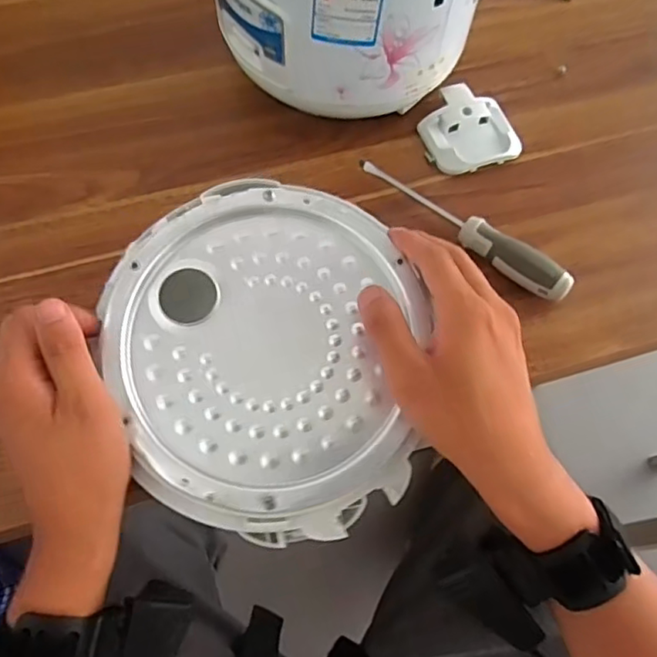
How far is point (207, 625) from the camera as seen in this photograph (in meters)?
0.53

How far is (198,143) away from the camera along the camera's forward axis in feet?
1.63

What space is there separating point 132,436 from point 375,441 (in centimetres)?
13.1

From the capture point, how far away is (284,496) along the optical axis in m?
0.31

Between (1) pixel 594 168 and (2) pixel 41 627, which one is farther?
(1) pixel 594 168

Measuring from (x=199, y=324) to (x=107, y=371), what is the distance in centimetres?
5.6

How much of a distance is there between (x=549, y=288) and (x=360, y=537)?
34.73 inches

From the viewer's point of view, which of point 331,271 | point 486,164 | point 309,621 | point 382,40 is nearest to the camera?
point 331,271

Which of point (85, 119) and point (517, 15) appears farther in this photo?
point (517, 15)

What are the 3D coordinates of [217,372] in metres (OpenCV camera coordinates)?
(-0.063, 0.025, 0.335)

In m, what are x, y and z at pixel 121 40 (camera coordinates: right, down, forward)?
(-0.191, -0.265, 0.545)

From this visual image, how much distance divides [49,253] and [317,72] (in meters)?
0.24

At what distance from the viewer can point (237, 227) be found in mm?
355

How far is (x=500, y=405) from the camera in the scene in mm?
291

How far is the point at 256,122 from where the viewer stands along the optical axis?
1.657 feet

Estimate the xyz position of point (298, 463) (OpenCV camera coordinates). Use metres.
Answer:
(-0.017, 0.074, 0.322)

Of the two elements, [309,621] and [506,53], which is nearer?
[506,53]

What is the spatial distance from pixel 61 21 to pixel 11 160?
0.16m

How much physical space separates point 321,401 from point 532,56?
1.363ft

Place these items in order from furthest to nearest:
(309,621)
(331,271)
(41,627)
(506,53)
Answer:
(309,621)
(506,53)
(331,271)
(41,627)

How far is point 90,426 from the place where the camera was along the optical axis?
29.3 cm

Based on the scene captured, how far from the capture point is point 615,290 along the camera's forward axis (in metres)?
0.44

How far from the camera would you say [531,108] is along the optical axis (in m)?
0.54
